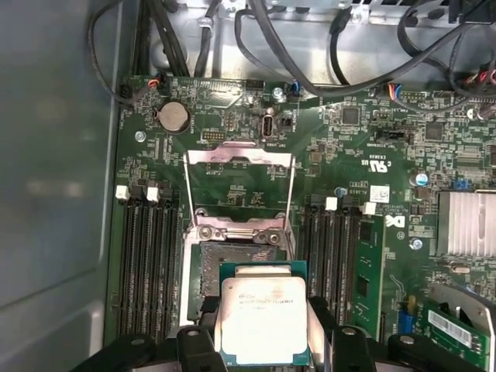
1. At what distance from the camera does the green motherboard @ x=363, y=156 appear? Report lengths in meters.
0.212 m
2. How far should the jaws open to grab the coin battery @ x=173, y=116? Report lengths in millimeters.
24 mm
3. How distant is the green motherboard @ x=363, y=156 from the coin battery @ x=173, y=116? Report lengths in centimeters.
13.3 cm
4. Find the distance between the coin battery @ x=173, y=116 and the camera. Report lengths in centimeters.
21.1 cm
